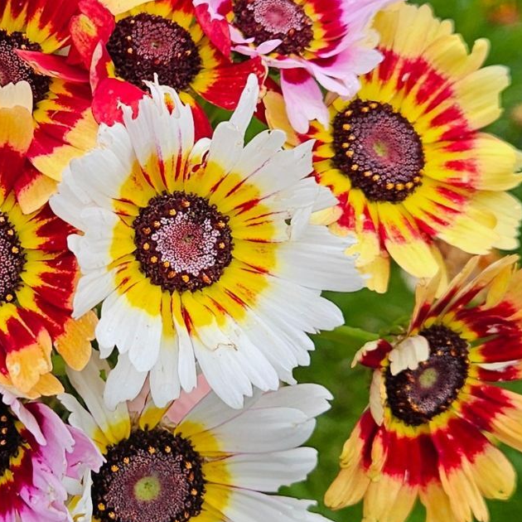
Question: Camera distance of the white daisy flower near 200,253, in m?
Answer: 0.251 m.

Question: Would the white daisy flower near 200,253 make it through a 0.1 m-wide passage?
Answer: Yes.

